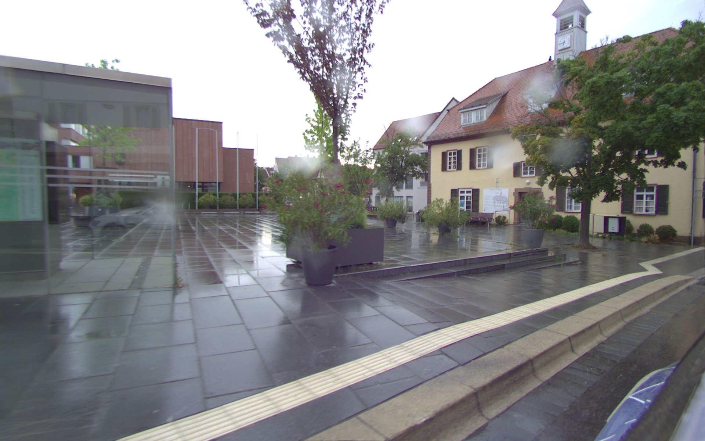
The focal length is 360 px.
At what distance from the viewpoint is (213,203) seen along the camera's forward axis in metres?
37.1

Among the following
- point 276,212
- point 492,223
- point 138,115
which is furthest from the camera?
point 492,223

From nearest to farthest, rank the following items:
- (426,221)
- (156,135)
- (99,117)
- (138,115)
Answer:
1. (99,117)
2. (138,115)
3. (426,221)
4. (156,135)

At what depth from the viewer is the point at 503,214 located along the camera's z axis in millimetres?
25755

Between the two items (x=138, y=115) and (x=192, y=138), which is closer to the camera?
(x=138, y=115)

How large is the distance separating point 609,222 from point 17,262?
2354cm

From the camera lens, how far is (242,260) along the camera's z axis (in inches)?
309

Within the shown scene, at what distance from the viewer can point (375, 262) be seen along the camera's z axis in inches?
301

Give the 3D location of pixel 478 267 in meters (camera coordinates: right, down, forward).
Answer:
(2.98, 1.12, 8.28)

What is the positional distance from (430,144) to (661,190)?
15899 mm

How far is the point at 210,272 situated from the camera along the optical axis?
6410 mm

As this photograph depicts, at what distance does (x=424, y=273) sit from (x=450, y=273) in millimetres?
647

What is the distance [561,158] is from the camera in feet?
52.4

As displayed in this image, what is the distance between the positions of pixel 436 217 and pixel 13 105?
13117 millimetres

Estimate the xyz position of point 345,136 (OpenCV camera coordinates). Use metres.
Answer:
(-0.05, -1.60, 7.66)

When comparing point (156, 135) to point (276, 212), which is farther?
point (156, 135)

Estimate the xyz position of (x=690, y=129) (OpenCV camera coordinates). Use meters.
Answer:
(10.13, -2.48, 10.78)

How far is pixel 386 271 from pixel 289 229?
2.23 metres

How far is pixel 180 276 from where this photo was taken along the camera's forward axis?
6.09 metres

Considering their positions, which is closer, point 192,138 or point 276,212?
point 276,212

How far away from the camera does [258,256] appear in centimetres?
832

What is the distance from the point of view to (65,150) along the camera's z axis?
42.9m

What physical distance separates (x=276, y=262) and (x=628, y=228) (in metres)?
19.4
